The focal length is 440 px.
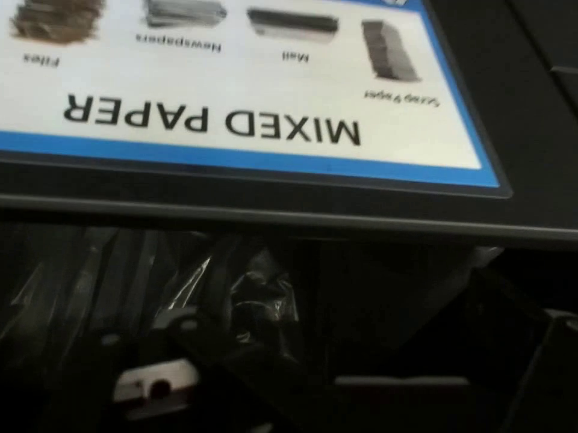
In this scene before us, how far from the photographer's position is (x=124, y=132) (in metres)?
0.20

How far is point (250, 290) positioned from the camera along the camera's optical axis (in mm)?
552

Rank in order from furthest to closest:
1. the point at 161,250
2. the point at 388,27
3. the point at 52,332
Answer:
the point at 161,250 > the point at 52,332 > the point at 388,27

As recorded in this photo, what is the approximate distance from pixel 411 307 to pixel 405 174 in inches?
6.81

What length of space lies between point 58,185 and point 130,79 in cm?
7.2

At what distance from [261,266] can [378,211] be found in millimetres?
374

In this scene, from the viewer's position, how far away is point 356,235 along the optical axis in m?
0.21

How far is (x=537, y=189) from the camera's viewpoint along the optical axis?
241mm

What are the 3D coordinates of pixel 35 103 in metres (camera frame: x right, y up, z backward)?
(-0.117, 0.052, -0.199)

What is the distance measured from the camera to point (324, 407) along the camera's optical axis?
8.1cm

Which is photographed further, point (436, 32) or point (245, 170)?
point (436, 32)

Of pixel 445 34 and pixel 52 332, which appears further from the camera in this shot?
pixel 52 332

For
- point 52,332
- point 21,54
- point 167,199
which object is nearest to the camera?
point 167,199

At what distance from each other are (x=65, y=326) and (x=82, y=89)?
1.160 ft

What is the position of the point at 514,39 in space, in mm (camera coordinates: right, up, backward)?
(160, 126, -324)

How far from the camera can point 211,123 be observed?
0.709 ft

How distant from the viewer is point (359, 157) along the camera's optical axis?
22.5 centimetres

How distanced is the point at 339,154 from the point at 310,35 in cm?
9.7

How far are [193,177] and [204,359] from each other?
0.379 ft

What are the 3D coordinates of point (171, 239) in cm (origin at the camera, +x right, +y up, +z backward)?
(-15.3, -3.0, -56.5)

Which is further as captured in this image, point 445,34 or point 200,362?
point 445,34

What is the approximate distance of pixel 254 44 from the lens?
258 mm

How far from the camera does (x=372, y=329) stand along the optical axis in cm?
40.6
